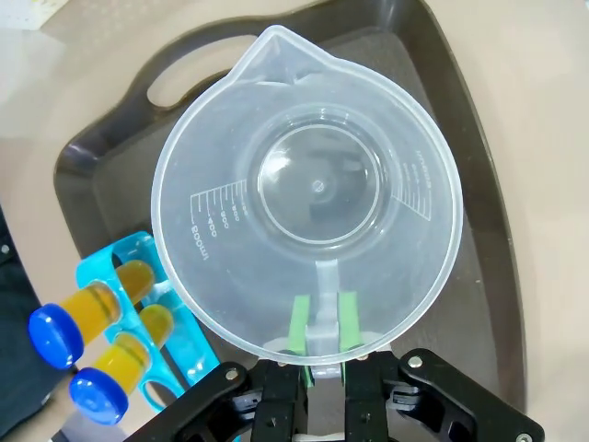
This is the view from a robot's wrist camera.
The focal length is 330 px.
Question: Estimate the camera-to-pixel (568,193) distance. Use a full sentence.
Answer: The distance between the lens and pixel (568,193) is 19.6 centimeters.

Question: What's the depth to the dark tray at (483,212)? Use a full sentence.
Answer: The dark tray at (483,212) is at a depth of 19.0 centimeters.

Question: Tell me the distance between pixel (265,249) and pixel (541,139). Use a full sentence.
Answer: Going straight from pixel (265,249) to pixel (541,139) covers 21.0 centimeters.

